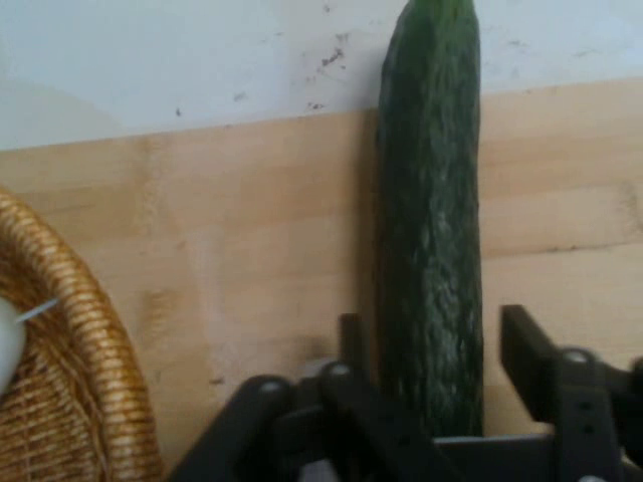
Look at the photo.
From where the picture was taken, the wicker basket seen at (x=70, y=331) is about 0.16 meters away.
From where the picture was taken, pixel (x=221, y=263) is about 0.25 meters away.
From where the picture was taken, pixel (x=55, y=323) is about 0.23 meters away.
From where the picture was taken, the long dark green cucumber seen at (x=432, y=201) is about 0.21 meters away.
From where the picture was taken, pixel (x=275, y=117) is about 0.28 meters away.
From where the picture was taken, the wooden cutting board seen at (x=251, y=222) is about 0.25 meters away.
